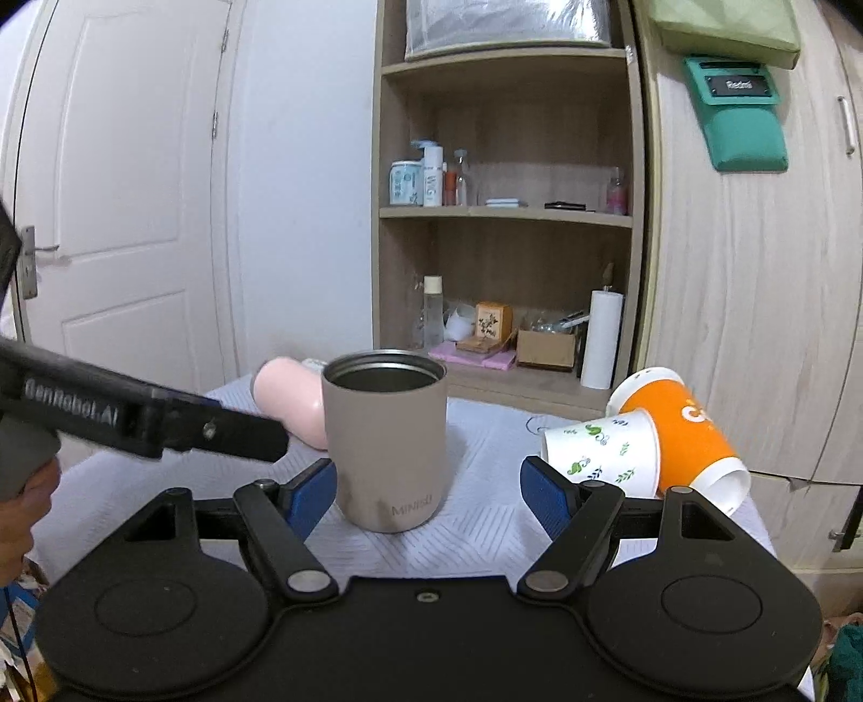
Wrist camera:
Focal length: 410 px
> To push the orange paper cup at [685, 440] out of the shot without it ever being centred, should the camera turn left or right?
Left.
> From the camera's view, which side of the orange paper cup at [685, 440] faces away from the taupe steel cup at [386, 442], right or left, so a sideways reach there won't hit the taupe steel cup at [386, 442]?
Right.
